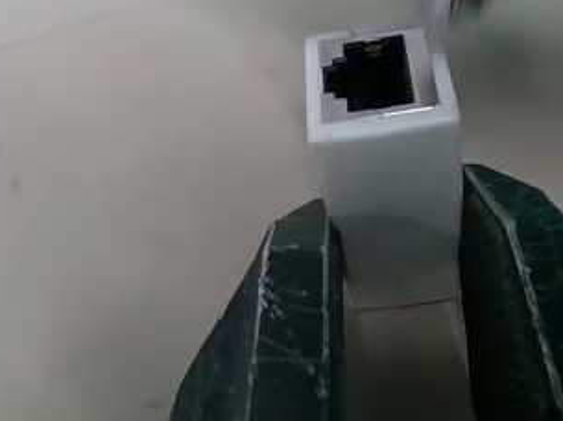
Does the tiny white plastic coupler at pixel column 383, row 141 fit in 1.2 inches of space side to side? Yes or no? Yes
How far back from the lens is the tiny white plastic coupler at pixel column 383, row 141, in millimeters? About 83 millimeters
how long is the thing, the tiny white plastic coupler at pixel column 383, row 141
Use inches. About 1.5 inches
